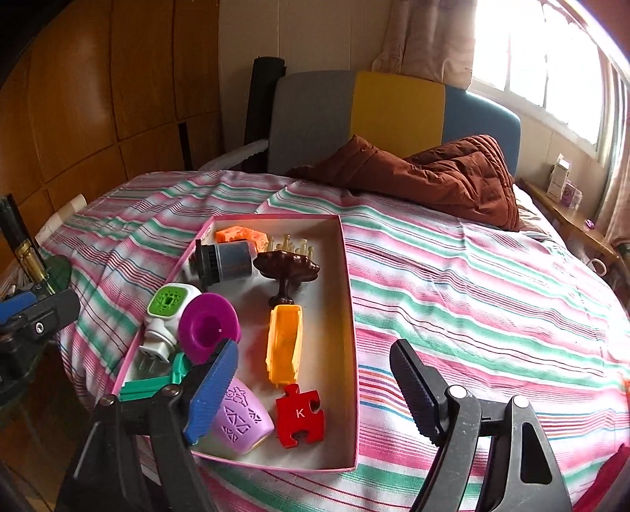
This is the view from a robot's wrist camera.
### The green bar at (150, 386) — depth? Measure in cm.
13.2 centimeters

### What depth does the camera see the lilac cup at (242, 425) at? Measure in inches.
5.0 inches

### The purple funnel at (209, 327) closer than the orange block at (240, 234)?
Yes

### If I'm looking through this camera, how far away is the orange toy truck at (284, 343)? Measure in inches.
7.3 inches

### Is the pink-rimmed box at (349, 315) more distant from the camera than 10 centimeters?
Yes

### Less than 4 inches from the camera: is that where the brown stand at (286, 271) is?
No

